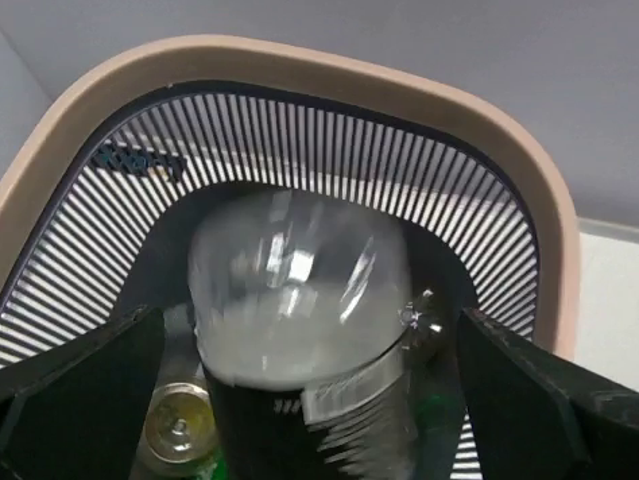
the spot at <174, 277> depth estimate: 36 cm
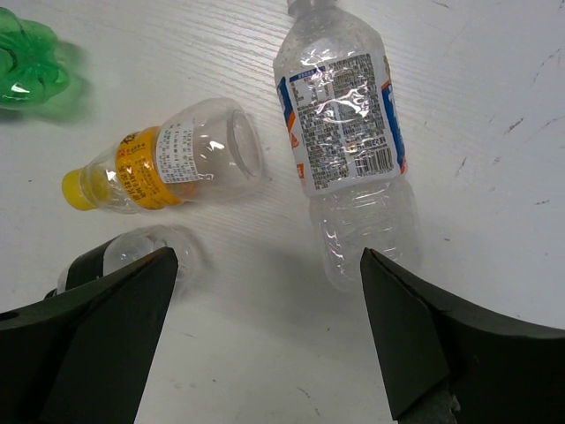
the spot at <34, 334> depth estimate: 7 cm
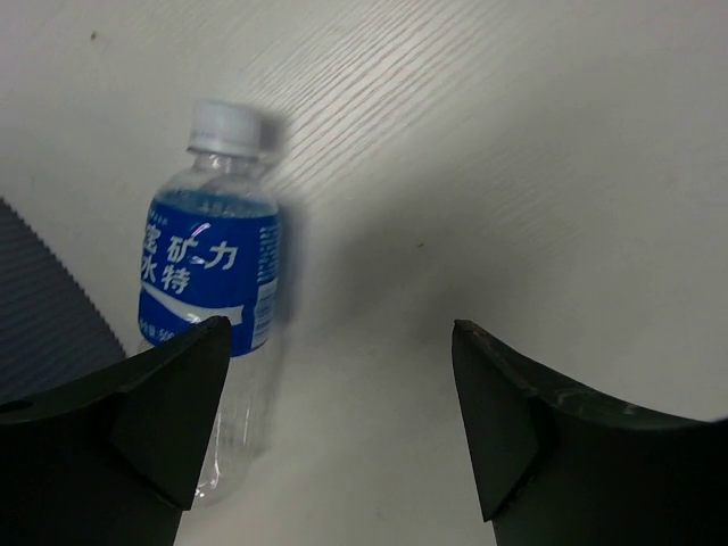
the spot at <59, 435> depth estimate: 7 cm
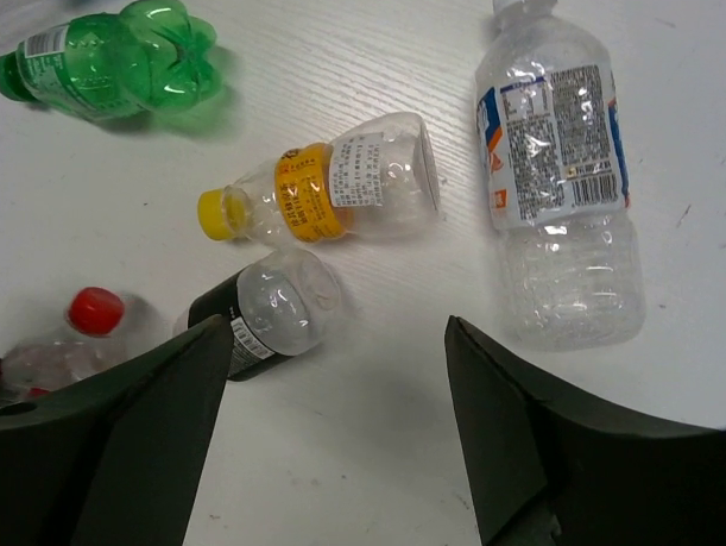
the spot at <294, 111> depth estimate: 31 cm
